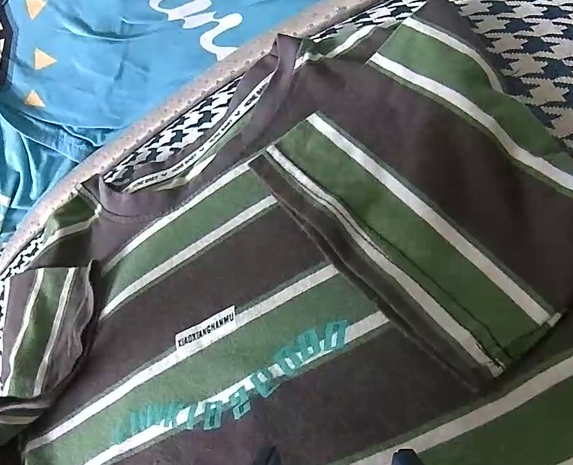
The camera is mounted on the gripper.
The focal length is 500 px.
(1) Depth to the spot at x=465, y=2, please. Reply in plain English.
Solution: I'd estimate 10in.
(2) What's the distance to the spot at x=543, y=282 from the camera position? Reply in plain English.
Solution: The spot at x=543, y=282 sits about 6in away.
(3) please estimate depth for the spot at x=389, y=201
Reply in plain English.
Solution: That's 8in.
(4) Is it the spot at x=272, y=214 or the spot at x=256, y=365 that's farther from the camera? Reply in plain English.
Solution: The spot at x=272, y=214 is further away.
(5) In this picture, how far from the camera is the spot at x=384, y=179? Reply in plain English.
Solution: 9in or so.
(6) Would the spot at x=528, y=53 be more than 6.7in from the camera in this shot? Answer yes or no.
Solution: yes
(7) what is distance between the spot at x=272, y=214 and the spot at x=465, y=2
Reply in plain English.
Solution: I get 7in.
